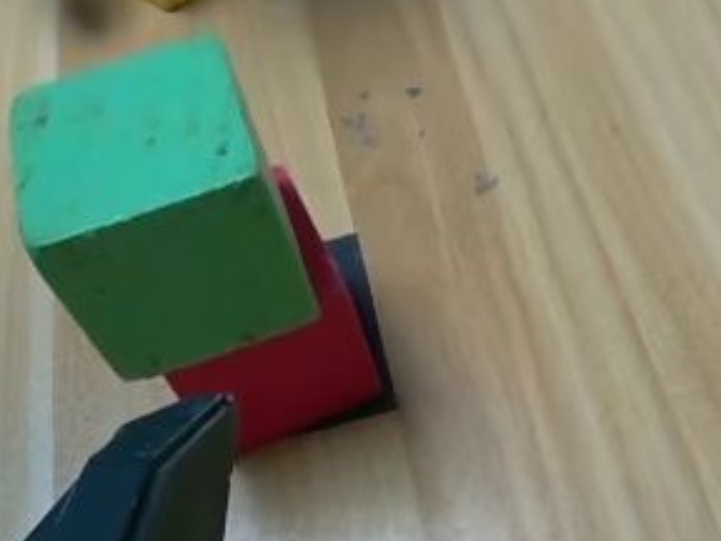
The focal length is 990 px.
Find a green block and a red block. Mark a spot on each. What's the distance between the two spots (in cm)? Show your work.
Green block: pixel (156, 229), depth: about 16.2 cm
Red block: pixel (294, 379), depth: about 20.9 cm
Difference across the image: about 3.0 cm
Depth difference = 20.9 - 16.2 = 4.7 cm
Total distance = sqrt(difference across the image^2 + depth difference^2) = sqrt(3.0^2 + 4.7^2) = 5.6 cm
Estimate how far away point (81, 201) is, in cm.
16.3
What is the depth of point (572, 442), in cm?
21.0
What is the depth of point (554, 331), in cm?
22.7
